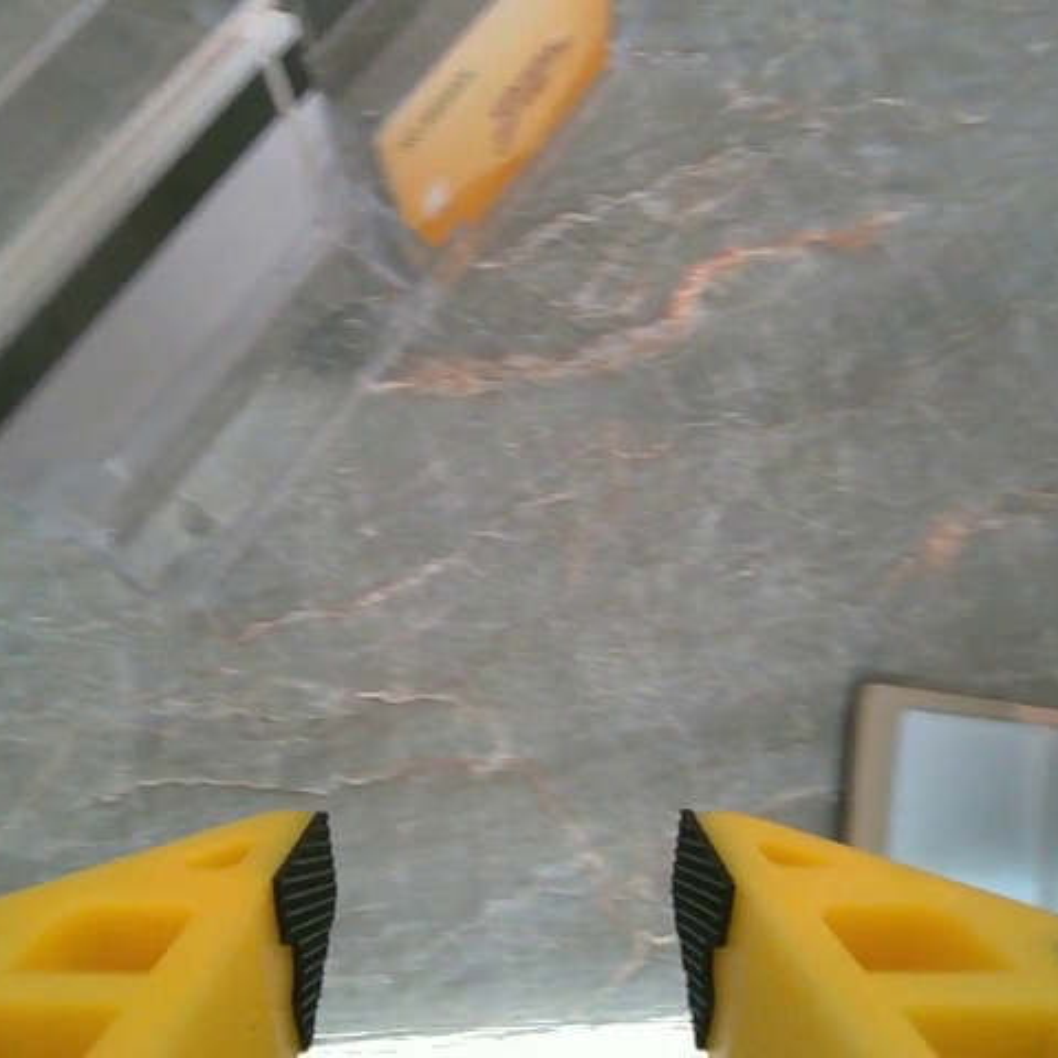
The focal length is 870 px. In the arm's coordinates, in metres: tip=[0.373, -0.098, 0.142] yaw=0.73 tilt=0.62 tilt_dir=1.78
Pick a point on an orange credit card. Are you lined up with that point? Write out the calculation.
Orange credit card: pixel (492, 100)
Going straight down, the gripper lands at: (337, 709)
Error right in the image: about 0.030 m
Error up in the image: about 0.142 m
Image right, in the arm's axes = (cos(yaw), sin(yaw)) = (cos(0.73), sin(0.73)) = (0.745, 0.667)
Image up, in the arm's axes = (-sin(yaw), cos(yaw)) = (-0.667, 0.745)
Move = error right * image right + error up * image up = 0.030 * (0.745, 0.667) + 0.142 * (-0.667, 0.745) = (-0.072, 0.126) m
New position = tip + move = (0.373, -0.098) + (-0.072, 0.126) = (0.301, 0.028) m
Length of the move = sqrt((-0.072)^2 + 0.126^2) = 0.145 m
Lined up (within 0.02 m)? 0.145 >= 0.02, so no
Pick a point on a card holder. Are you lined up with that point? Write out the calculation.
Card holder: pixel (150, 287)
Going straight down, the gripper lands at: (337, 709)
Error right in the image: about -0.041 m
Error up in the image: about 0.084 m
Image right, in the arm's axes = (cos(yaw), sin(yaw)) = (cos(0.73), sin(0.73)) = (0.745, 0.667)
Image up, in the arm's axes = (-sin(yaw), cos(yaw)) = (-0.667, 0.745)
Move = error right * image right + error up * image up = -0.041 * (0.745, 0.667) + 0.084 * (-0.667, 0.745) = (-0.087, 0.035) m
New position = tip + move = (0.373, -0.098) + (-0.087, 0.035) = (0.286, -0.063) m
Length of the move = sqrt((-0.087)^2 + 0.035^2) = 0.094 m
Lined up (within 0.02 m)? 0.094 >= 0.02, so no
